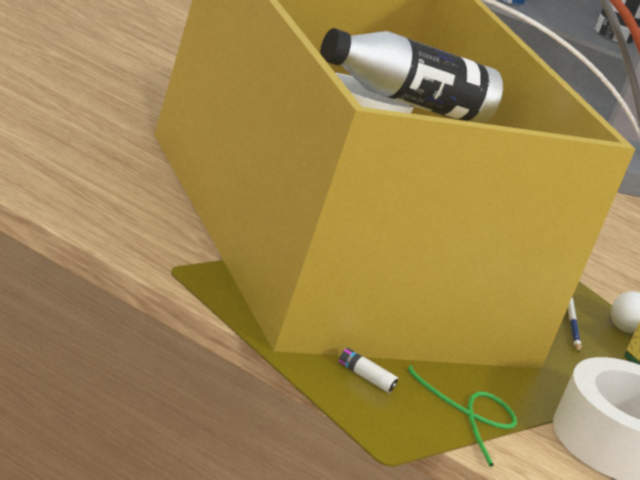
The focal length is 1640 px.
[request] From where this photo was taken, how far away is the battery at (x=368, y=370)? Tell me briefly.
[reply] 1.32 metres from the camera.
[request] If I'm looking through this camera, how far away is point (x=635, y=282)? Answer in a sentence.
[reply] It's roughly 1.67 metres from the lens.
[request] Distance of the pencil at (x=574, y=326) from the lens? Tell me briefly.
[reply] 1.52 metres.
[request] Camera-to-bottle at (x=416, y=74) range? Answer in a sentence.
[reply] The depth is 1.42 metres.
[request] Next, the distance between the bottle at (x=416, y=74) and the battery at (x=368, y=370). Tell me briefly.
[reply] roughly 0.27 metres
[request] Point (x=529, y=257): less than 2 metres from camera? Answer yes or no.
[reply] Yes
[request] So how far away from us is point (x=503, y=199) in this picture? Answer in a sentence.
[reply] The depth is 1.33 metres.
